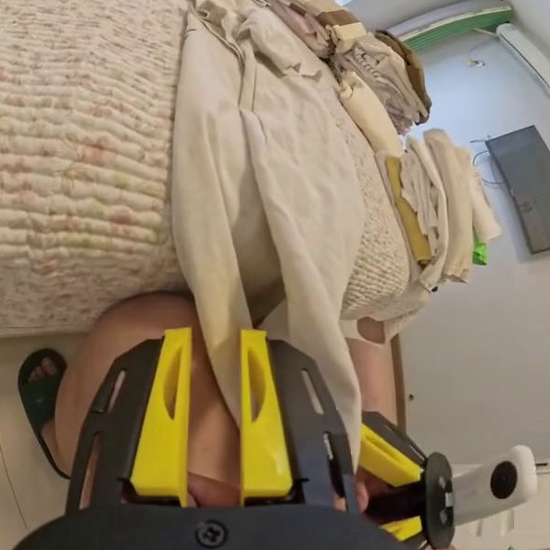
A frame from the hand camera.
Along the viewing direction, how far away is the spot at pixel 359,276? No need to be exact.
37 cm.
Is the spot at pixel 136,522 nearer than 8 cm to the camera or not? True or false?
True.
Find the distance between the spot at pixel 363,302 and the camera. No need to be exact.
46 cm.
From where this photo was taken, how far away is the spot at pixel 243,146? No need to be exact.
18 cm.
I'd like the distance from the camera to the spot at pixel 376,277. No need to be exact.
42 cm.
Can you estimate how far the spot at pixel 359,276 is from the spot at pixel 112,435? No need to be exact.
36 cm.
